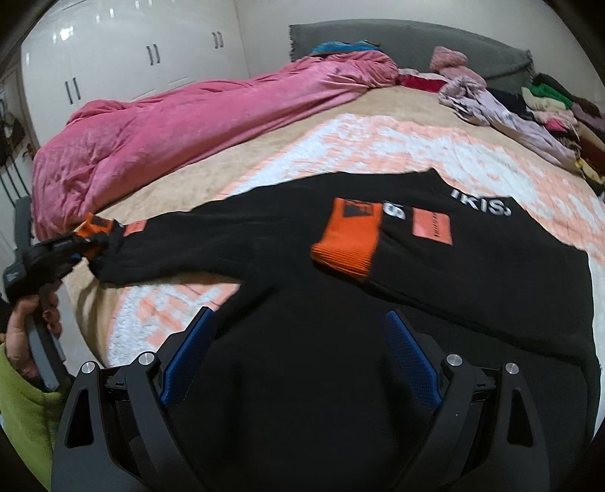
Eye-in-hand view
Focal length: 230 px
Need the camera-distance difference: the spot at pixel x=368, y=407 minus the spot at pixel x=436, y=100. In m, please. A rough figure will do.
About -0.70 m
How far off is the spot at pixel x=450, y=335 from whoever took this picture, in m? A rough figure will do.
About 0.13 m
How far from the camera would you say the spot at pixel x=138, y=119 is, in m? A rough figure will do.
About 0.44 m
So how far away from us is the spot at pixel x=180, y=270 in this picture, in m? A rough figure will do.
About 0.21 m
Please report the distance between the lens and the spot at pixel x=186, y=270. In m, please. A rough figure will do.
About 0.21 m
